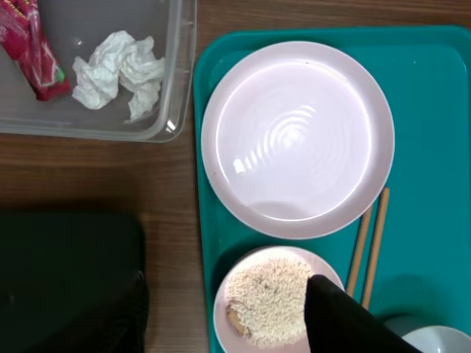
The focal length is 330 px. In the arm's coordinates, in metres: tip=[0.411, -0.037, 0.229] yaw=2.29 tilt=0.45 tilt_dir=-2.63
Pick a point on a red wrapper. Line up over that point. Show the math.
Red wrapper: pixel (7, 4)
Going straight down, the gripper lands at: (203, 202)
Gap right in the image ≈ -0.163 m
Gap up in the image ≈ 0.164 m
Image right, in the arm's axes = (cos(yaw), sin(yaw)) = (cos(2.29), sin(2.29)) = (-0.659, 0.752)
Image up, in the arm's axes = (-sin(yaw), cos(yaw)) = (-0.752, -0.659)
Move = gap right · image right + gap up · image up = -0.163 · (-0.659, 0.752) + 0.164 · (-0.752, -0.659) = (-0.016, -0.231) m
Target = tip + move = (0.411, -0.037) + (-0.016, -0.231) = (0.395, -0.268) m
Length of the move = √((-0.016)² + (-0.231)²) = 0.232 m
Lined up to begin with (within 0.02 m)? 0.232 ≥ 0.02, so no
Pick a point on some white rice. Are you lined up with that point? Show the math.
White rice: pixel (266, 283)
Going straight down, the gripper lands at: (203, 202)
Gap right in the image ≈ 0.062 m
Gap up in the image ≈ -0.078 m
Image right, in the arm's axes = (cos(yaw), sin(yaw)) = (cos(2.29), sin(2.29)) = (-0.659, 0.752)
Image up, in the arm's axes = (-sin(yaw), cos(yaw)) = (-0.752, -0.659)
Move = gap right · image right + gap up · image up = 0.062 · (-0.659, 0.752) + (-0.078) · (-0.752, -0.659) = (0.018, 0.098) m
Target = tip + move = (0.411, -0.037) + (0.018, 0.098) = (0.429, 0.061) m
Length of the move = √(0.018² + 0.098²) = 0.100 m
Lined up (within 0.02 m)? 0.100 ≥ 0.02, so no
